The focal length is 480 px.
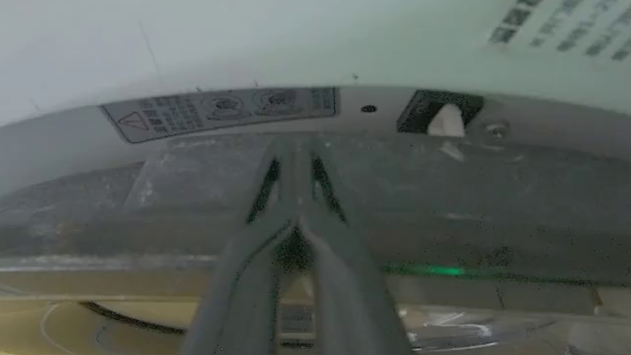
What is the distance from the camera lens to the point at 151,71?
10.7cm

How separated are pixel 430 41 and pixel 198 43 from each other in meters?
0.050

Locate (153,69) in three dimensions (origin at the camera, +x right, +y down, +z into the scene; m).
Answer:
(-0.037, -0.025, 0.107)

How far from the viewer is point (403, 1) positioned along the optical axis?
90 millimetres

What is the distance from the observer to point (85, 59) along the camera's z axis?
0.337 ft

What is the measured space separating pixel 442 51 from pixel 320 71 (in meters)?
0.027

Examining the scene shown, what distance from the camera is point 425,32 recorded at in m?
0.097

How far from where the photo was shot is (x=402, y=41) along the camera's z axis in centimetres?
10.0

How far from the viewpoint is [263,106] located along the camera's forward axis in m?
0.150

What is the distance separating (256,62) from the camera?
104 millimetres

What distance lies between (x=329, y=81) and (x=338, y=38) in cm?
1.4

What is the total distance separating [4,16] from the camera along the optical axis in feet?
0.296

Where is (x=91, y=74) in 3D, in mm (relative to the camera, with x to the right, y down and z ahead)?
(-53, -24, 107)

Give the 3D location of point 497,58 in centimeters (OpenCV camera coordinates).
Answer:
(4.0, -2.6, 10.5)

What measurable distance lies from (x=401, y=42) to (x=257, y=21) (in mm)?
31

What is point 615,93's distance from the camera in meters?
0.114
